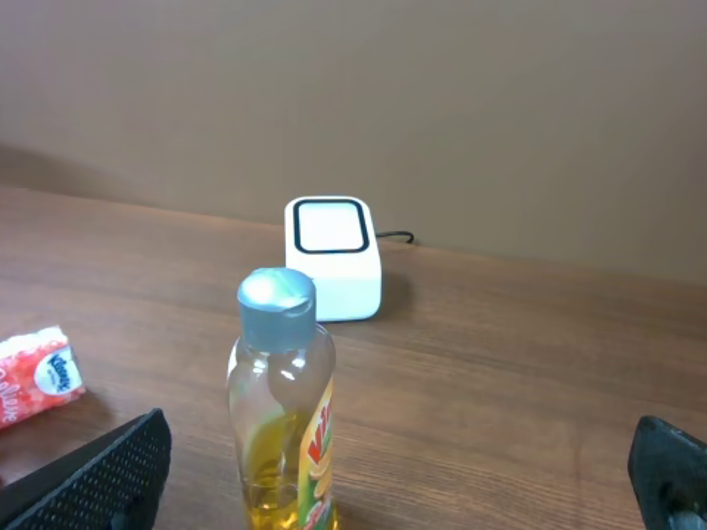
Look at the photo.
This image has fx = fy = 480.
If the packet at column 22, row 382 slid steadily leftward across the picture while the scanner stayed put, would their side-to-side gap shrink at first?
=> No.
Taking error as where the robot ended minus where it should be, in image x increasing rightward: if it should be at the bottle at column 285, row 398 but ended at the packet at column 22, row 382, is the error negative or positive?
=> Negative.
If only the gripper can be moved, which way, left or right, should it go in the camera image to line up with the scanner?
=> Left.
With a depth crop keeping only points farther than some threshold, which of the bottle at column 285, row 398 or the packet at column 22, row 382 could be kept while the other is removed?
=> The packet.
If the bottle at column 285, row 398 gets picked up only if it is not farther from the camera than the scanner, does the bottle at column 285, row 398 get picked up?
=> Yes.
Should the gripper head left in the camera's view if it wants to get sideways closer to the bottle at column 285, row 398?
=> Yes.
